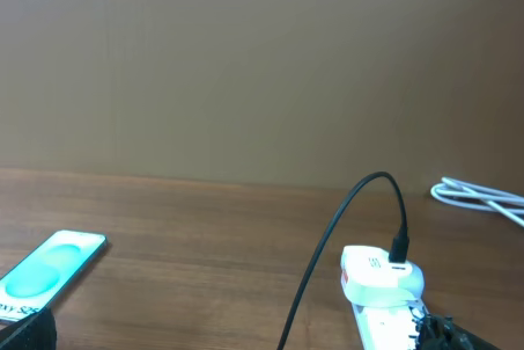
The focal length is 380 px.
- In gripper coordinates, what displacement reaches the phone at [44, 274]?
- 19.9 centimeters left, 16.2 centimeters down and 24.0 centimeters forward
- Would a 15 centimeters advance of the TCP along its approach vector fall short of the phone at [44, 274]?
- Yes
